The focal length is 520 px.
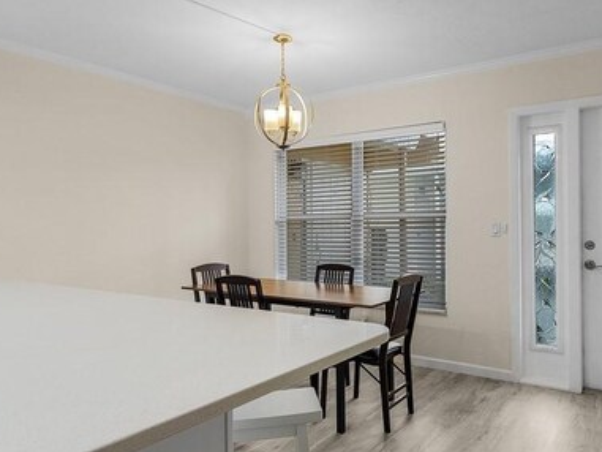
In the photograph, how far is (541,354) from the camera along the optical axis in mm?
3776

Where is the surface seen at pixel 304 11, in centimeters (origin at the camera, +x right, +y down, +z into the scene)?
(3, -127, 303)

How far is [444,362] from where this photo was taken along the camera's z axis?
4.19 m

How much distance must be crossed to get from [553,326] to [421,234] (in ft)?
4.24

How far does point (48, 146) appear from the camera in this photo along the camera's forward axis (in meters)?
3.95

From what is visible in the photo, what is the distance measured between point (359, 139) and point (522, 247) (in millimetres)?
1774

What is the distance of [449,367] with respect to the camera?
417 cm

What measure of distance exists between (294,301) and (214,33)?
1.83 meters

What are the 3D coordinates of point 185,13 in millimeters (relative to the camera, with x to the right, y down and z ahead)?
(-676, -1268, 3130)

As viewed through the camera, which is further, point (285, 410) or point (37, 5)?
point (37, 5)

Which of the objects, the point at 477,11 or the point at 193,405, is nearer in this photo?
the point at 193,405

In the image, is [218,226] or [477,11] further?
[218,226]

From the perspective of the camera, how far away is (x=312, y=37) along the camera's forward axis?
3454mm

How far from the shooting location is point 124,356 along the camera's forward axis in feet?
3.73

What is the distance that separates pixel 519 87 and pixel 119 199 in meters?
3.28

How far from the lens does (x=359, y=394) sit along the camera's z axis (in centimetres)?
366

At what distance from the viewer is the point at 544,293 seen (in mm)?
3776

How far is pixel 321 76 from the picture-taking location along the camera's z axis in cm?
441

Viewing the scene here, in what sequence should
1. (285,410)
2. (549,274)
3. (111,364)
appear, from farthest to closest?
(549,274), (285,410), (111,364)

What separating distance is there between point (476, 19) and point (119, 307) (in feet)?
8.63

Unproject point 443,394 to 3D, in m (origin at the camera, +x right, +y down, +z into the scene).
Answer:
(1.02, 1.20, 3.64)

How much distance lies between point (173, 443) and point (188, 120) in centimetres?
415

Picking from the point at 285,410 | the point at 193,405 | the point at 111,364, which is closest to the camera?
the point at 193,405
